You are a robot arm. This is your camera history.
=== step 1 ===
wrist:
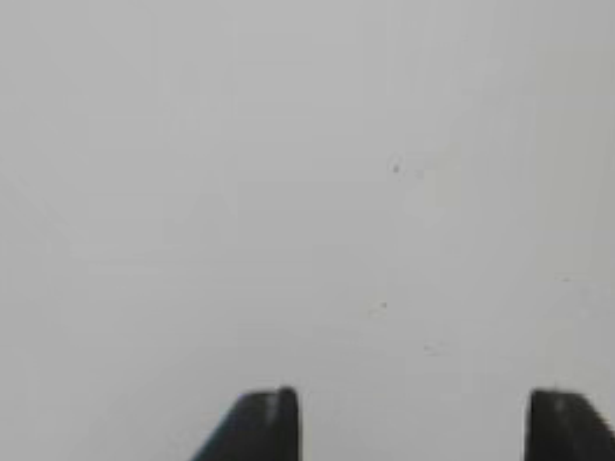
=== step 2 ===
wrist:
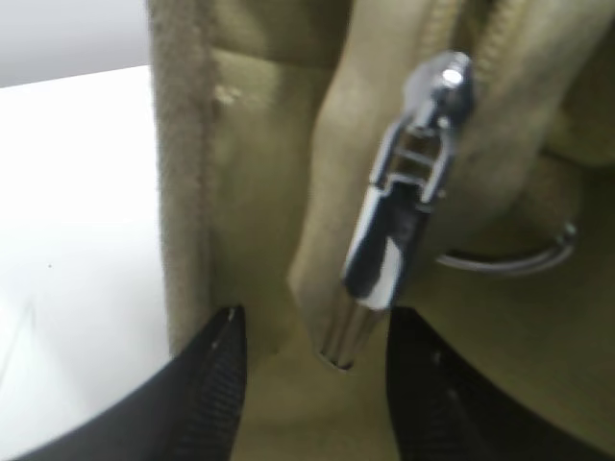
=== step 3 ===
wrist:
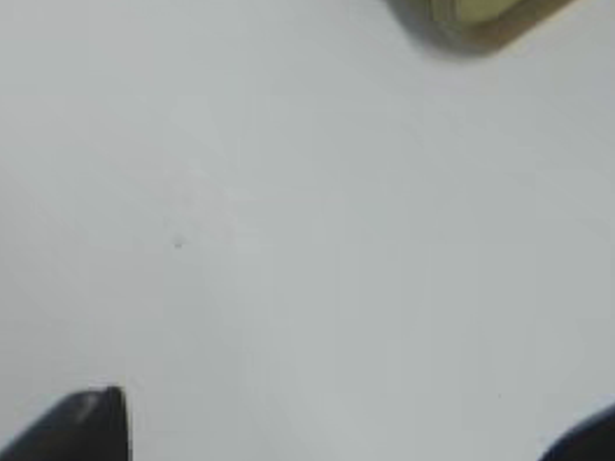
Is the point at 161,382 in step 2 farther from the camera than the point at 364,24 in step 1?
no
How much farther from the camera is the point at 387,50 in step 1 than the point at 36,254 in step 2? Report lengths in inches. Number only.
11.2
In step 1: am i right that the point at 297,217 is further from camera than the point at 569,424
yes
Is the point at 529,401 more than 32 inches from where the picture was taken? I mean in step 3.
no
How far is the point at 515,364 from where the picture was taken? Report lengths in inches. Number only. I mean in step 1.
15.7
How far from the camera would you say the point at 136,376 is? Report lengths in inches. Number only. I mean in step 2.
7.1
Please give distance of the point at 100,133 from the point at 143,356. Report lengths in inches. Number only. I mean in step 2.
6.8
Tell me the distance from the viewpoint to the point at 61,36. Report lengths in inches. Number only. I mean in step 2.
14.6
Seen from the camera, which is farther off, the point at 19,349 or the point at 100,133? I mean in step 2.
point at 100,133
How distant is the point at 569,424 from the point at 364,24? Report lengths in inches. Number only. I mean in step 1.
16.7
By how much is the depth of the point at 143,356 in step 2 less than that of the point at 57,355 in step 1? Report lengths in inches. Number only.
8.6
